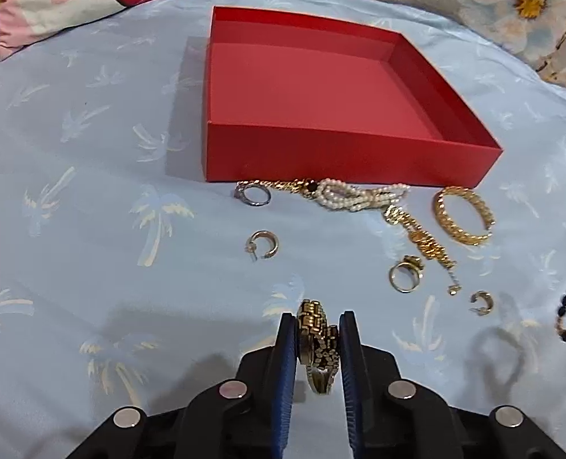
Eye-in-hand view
Question: Which object, the surface at (222, 46) or the surface at (160, 199), has more distance to the camera?
Answer: the surface at (222, 46)

Question: Which object, the surface at (450, 430) or the surface at (155, 179), has more distance to the camera?
Answer: the surface at (155, 179)

Question: Which object, the surface at (112, 187) or the surface at (357, 363), has more distance to the camera?
Answer: the surface at (112, 187)

Question: Could you estimate how far the surface at (502, 204) is from the camera, in millimeters?
Answer: 289 millimeters

Question: Say how far the surface at (357, 363) is from the surface at (502, 204). (Unit: millimeters)
Answer: 283 millimeters

Question: From the surface at (160, 199), how far is the surface at (450, 430), in millimeters?
Answer: 209 millimeters

